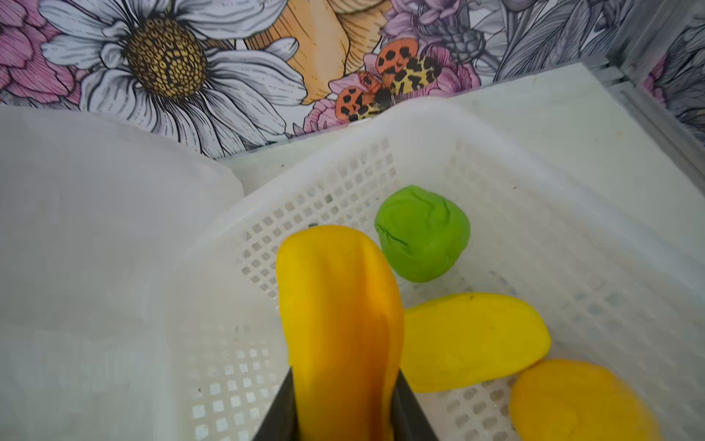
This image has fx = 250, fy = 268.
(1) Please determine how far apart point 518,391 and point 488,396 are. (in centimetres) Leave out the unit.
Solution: 4.5
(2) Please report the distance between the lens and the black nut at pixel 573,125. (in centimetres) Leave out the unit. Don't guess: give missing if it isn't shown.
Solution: missing
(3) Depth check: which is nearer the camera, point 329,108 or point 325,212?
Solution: point 325,212
